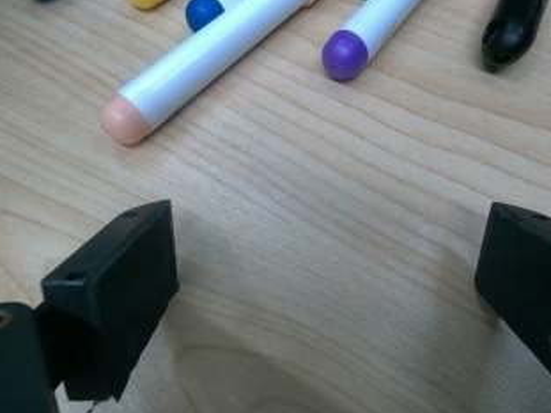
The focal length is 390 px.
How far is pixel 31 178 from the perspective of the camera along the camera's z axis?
0.121m

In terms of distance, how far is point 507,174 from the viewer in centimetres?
11.4

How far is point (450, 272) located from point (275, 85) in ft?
0.271

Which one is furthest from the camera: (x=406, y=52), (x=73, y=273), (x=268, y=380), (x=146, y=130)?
(x=406, y=52)

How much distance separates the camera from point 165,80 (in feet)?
0.390

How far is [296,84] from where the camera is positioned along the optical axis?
134 mm

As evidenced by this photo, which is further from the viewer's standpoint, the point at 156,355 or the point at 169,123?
the point at 169,123

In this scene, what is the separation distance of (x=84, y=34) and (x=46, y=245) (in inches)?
3.45

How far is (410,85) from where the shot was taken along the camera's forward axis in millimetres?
132

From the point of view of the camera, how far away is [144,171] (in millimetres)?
120

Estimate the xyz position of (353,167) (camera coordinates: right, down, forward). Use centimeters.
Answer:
(2.4, -1.2, 11.8)

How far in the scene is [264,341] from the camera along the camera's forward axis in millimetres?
96

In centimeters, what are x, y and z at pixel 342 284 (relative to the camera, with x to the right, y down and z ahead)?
(1.8, 2.1, 10.1)

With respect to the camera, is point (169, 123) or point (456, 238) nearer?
point (456, 238)

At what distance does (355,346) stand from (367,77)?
9.1 cm

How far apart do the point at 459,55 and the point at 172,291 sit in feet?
0.419

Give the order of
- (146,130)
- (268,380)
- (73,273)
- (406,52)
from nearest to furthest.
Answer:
(73,273) < (268,380) < (146,130) < (406,52)

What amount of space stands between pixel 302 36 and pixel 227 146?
57 mm

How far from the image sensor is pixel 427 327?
0.312 ft

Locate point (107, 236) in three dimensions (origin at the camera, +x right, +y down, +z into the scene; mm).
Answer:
(-31, 6, 73)

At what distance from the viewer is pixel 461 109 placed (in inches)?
4.99

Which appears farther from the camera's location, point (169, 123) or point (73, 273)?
point (169, 123)

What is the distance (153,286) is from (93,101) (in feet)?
0.278
